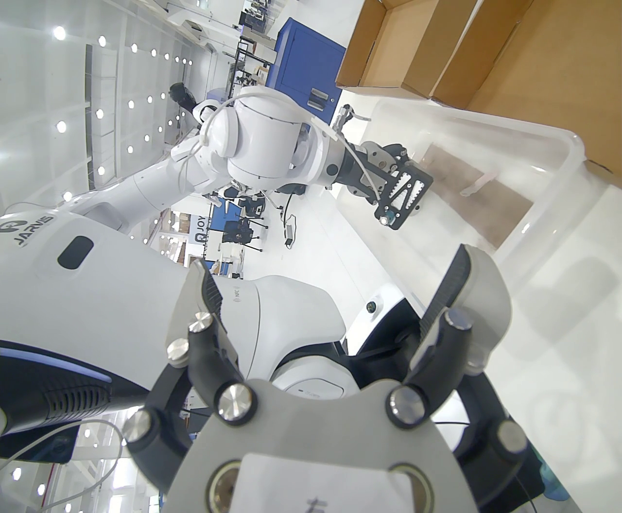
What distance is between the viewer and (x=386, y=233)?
0.44 meters

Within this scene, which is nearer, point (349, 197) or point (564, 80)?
point (564, 80)

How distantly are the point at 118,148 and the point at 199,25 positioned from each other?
137.65 inches

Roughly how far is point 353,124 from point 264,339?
0.57 m

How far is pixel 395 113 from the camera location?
38.0 cm

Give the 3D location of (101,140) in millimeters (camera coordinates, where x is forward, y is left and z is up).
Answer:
(4179, 4284, 2056)

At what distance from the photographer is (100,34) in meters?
3.46

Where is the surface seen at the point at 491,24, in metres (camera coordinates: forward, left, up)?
(0.266, -0.212, 0.275)

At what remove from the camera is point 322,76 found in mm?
1287

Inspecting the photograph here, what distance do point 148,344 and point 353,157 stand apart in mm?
357

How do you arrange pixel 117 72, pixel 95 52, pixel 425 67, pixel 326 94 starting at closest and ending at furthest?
1. pixel 425 67
2. pixel 326 94
3. pixel 95 52
4. pixel 117 72

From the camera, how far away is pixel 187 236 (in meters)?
4.35

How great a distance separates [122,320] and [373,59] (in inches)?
29.43

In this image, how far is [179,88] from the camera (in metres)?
1.81

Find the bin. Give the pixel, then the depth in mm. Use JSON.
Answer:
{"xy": [559, 145], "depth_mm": 165}

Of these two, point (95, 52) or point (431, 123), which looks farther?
point (95, 52)

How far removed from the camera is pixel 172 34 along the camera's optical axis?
5.14 metres

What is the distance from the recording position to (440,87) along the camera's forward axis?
305mm
